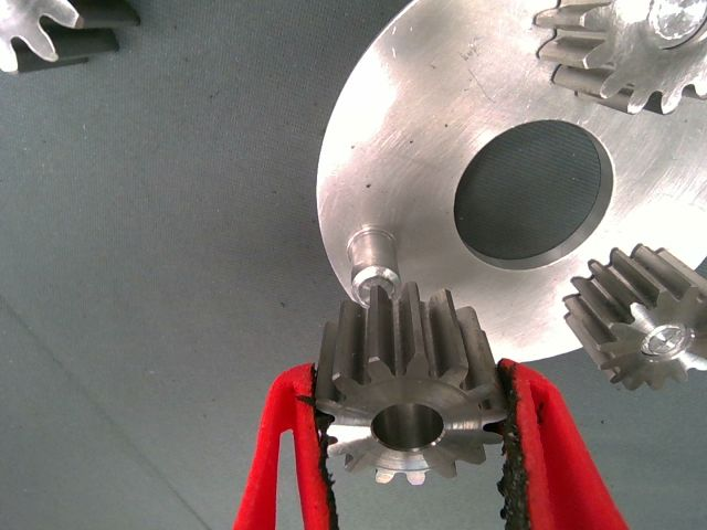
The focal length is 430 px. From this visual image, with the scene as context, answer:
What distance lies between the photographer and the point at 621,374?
13.8cm

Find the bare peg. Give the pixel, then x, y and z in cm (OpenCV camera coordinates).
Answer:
(371, 263), at (0.3, -0.2, 12.4)

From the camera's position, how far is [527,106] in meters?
0.122

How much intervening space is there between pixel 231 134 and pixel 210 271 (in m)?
0.051

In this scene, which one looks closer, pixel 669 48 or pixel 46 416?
pixel 669 48

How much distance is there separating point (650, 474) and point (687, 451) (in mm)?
22

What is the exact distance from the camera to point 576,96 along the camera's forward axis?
120 millimetres

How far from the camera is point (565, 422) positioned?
0.077 meters

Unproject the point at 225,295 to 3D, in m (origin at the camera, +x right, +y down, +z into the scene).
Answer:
(-0.050, 0.009, 0.161)

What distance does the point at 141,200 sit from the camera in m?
0.141

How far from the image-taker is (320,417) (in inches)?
3.41

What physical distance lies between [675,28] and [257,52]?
10.0cm

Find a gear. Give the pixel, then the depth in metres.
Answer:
[407,388], 0.082 metres

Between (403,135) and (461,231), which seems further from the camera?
(461,231)

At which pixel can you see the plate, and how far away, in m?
(442, 133), 0.126 m

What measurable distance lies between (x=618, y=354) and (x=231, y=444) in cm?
16.8

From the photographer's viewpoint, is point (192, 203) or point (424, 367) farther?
point (192, 203)

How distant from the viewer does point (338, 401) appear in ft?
0.277

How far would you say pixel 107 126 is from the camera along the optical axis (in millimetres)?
129

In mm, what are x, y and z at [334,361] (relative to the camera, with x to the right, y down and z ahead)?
(-5, 18, 85)
